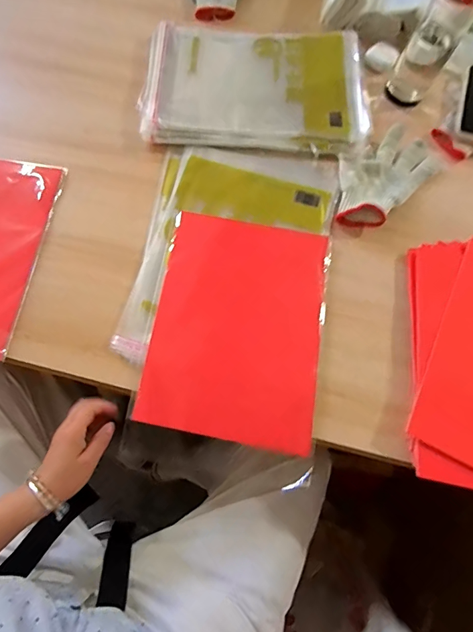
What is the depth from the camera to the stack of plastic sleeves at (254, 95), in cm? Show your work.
Edges: (138, 100), (369, 111)
Actual size parallel to the image plane ≈ 37.2 cm
Size in the image = √((369 − 138)² + (111 − 100)²) = 231 px
Focal length ≈ 410 px
Distance = focal length × actual size ÷ size in the image = 410 × 37.2 ÷ 231 = 66.0 cm
